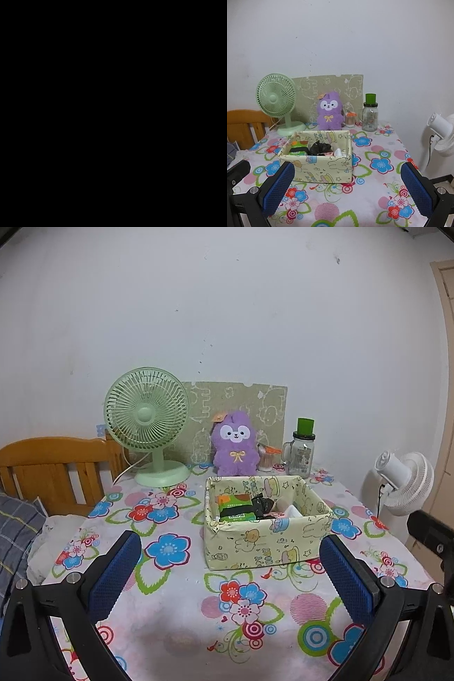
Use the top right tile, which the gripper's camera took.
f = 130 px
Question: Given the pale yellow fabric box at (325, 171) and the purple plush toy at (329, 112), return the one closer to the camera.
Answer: The pale yellow fabric box.

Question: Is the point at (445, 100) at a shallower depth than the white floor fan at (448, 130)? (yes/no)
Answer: No.

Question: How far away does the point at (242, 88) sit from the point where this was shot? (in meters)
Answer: 0.760 m.

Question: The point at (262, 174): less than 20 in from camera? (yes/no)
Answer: Yes.

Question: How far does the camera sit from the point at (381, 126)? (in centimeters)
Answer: 70.0 cm.

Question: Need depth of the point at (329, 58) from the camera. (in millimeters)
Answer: 690 mm.

